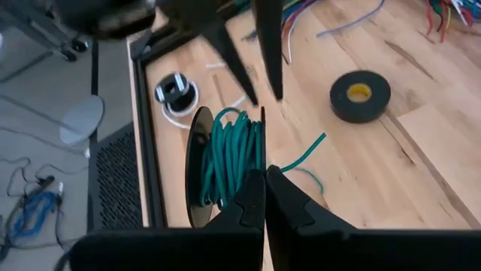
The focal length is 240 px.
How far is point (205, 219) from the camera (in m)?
0.119
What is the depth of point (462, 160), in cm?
27.8
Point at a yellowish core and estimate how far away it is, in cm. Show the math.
Position in the image: (361, 95)
Endpoints: (347, 93), (370, 93)
Size in the image = 370 - 347 = 23 px
True size: about 3.0 cm
Depth = focal length * true size / size in the image = 240 * 3.0 / 23 = 31.3 cm
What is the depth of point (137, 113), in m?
0.470
